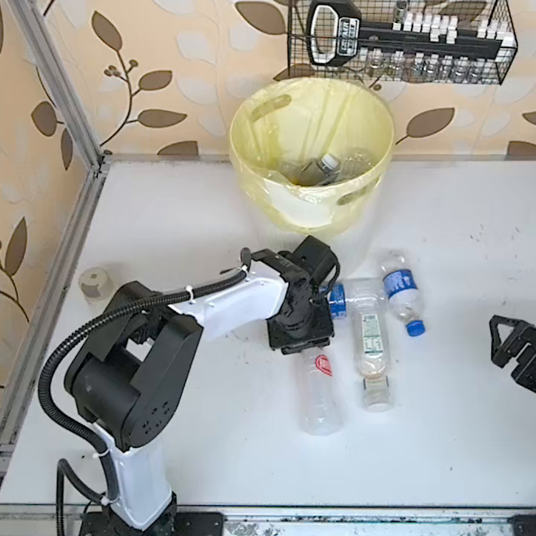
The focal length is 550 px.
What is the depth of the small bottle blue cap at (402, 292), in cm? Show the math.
Physical size ≈ 16.1 cm
Endpoints: (393, 250), (410, 335)
Size in the image = √((410 − 393)² + (335 − 250)²) = 87 px
Depth = focal length × physical size ÷ size in the image = 550 × 16.1 ÷ 87 = 101.8 cm
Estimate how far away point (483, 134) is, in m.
1.212
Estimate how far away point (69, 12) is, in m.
0.999
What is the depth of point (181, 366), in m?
0.496
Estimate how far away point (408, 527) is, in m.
0.773
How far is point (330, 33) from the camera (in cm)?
86.2
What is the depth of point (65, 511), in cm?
77.5
